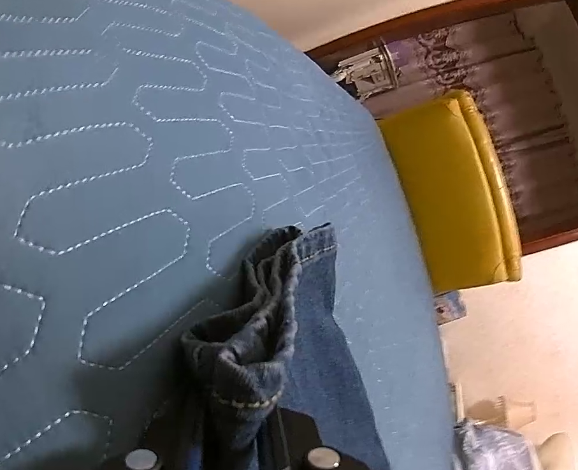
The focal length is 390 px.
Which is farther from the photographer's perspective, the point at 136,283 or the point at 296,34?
the point at 296,34

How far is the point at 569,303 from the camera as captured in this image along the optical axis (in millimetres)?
2072

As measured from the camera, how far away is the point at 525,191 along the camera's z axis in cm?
300.2

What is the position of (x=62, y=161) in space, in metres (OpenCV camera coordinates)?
(-0.069, -0.025, 0.107)

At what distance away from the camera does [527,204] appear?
9.861ft

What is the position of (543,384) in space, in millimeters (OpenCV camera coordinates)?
(1820, 937, 2181)

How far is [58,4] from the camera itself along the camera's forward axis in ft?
0.395

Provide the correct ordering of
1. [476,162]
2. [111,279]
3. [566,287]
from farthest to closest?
[566,287]
[476,162]
[111,279]

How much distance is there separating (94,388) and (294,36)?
238.1 centimetres

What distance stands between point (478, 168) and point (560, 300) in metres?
1.339

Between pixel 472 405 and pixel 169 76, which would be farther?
pixel 472 405

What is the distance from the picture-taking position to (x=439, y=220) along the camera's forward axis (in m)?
1.622

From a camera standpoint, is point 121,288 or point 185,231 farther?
point 185,231

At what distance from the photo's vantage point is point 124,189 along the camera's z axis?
0.131 metres

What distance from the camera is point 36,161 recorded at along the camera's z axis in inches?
3.86

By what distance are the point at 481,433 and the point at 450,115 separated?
1.471 m

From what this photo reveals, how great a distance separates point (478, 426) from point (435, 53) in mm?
2891

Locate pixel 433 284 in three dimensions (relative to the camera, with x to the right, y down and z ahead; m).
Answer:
(0.684, 0.211, 1.757)

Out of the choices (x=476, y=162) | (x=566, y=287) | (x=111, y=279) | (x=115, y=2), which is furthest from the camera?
(x=566, y=287)

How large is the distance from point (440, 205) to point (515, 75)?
223.5cm

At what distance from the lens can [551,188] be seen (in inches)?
113.99

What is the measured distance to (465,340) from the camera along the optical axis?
92.93 inches

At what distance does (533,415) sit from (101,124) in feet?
9.745
